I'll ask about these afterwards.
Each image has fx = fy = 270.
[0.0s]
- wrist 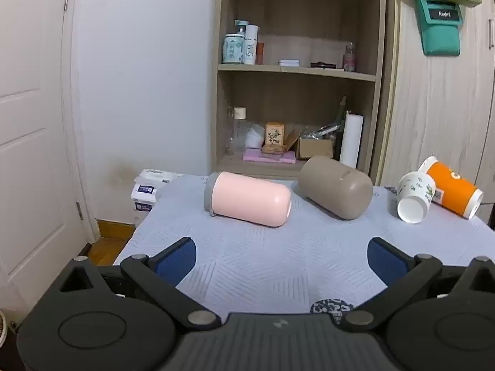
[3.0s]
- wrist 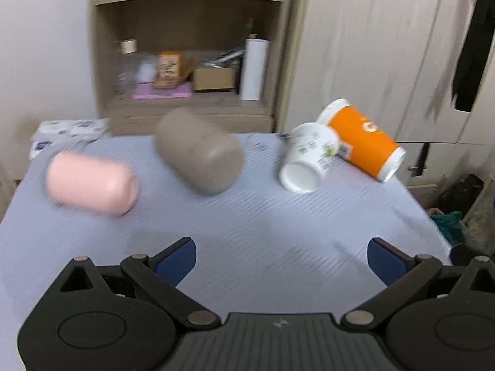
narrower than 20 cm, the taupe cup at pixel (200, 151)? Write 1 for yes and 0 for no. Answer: 1
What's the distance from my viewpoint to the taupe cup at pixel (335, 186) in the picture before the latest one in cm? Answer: approx. 37.9 cm
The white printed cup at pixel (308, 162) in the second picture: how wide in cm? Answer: approx. 6.2 cm
